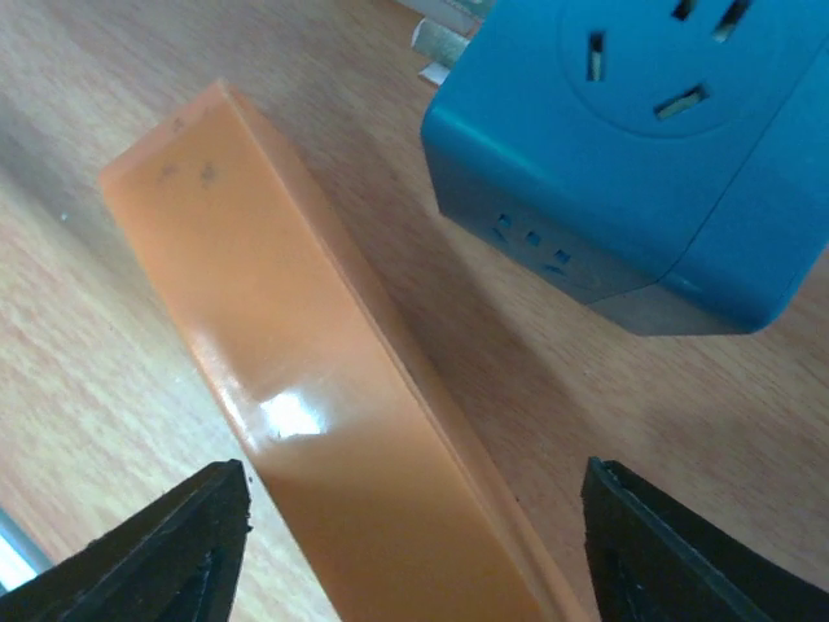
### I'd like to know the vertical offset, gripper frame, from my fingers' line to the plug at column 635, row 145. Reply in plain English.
Roughly 6.1 cm up.

